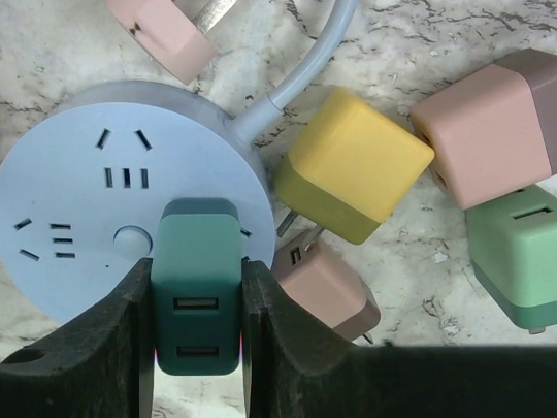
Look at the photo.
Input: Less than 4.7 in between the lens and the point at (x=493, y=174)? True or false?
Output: false
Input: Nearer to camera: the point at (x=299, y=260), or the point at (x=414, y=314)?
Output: That would be the point at (x=299, y=260).
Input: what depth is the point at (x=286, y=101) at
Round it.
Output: Its depth is about 6 in.
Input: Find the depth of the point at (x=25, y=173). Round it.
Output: I'd say 6 in.
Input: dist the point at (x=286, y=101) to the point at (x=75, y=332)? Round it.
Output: They're about 4 in apart.
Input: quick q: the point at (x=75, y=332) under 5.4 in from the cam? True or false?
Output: true
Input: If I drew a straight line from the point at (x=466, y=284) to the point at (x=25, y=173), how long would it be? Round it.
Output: Somewhere around 8 in.
